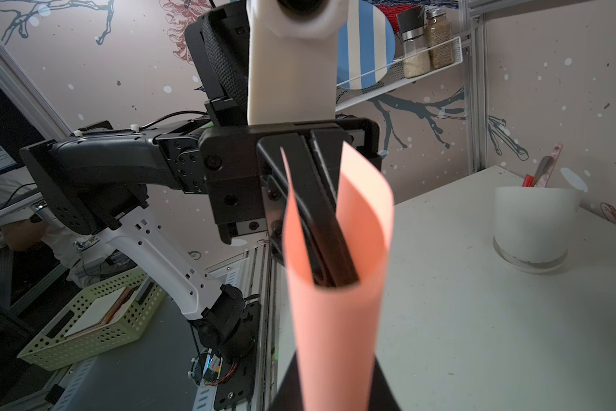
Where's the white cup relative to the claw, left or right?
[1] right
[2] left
1
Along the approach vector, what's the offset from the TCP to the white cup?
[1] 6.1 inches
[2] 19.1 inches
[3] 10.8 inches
3
